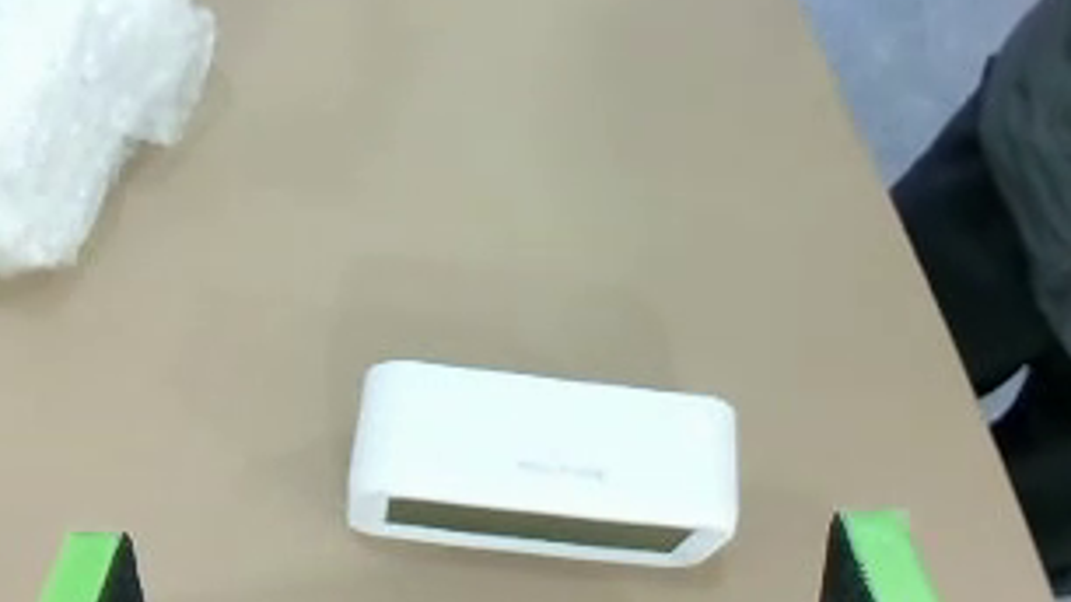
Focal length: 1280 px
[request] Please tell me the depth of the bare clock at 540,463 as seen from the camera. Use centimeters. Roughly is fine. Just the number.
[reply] 42
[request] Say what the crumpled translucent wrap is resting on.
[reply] the tan tabletop
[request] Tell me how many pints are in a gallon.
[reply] There are 8 pints in a gallon.
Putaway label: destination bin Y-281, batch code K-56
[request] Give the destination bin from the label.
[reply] Y-281
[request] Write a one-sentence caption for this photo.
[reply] A white device with a dark display strip sits on a tan table between two green-tipped gripper fingers.
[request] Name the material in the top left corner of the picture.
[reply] white, translucent plastic wrap, likely bubble wrap
